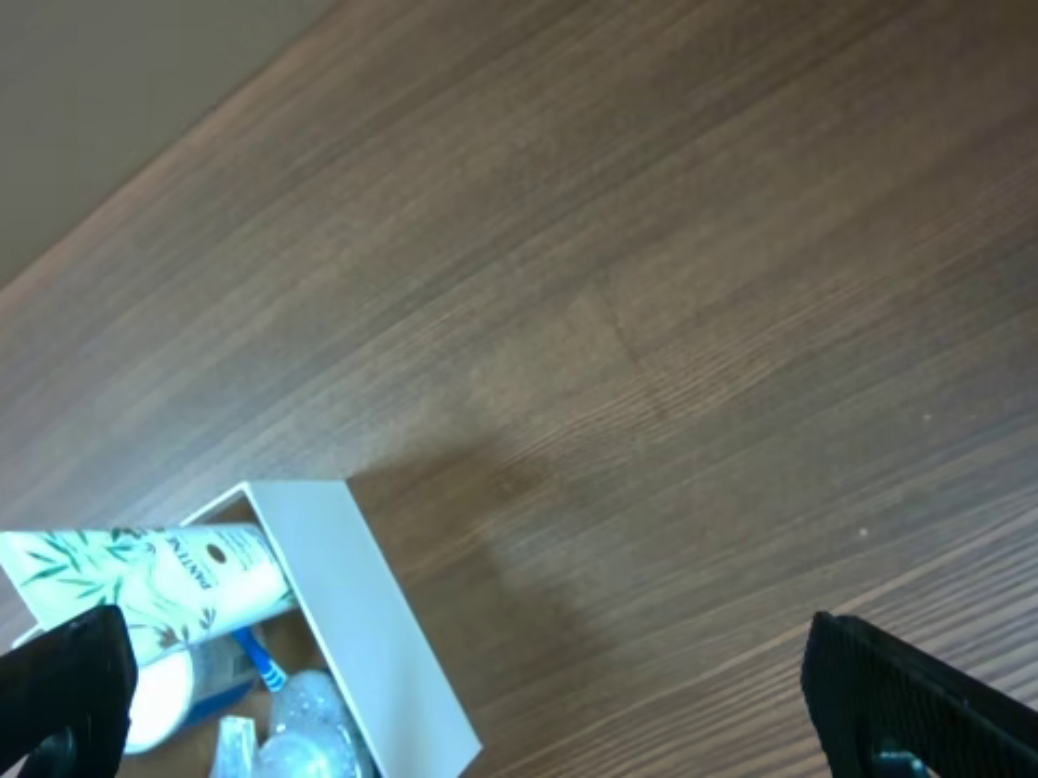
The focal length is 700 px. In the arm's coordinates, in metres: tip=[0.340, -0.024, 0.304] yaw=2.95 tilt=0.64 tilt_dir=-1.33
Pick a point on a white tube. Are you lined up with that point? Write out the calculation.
White tube: at (193, 580)
Where the gripper would land if lowered straight down: (653, 527)
Offset right in the image ≈ -0.190 m
Offset up in the image ≈ -0.020 m
Image right, in the arm's axes = (cos(yaw), sin(yaw)) = (cos(2.95), sin(2.95)) = (-0.982, 0.190)
Image up, in the arm's axes = (-sin(yaw), cos(yaw)) = (-0.190, -0.982)
Move = offset right × image right + offset up × image up = -0.190 × (-0.982, 0.190) + (-0.020) × (-0.190, -0.982) = (0.190, -0.016) m
New position = tip + move = (0.340, -0.024) + (0.190, -0.016) = (0.530, -0.040) m
Distance to move = √(0.190² + (-0.016)²) = 0.191 m
Lined up (within 0.02 m)? 0.191 ≥ 0.02, so no
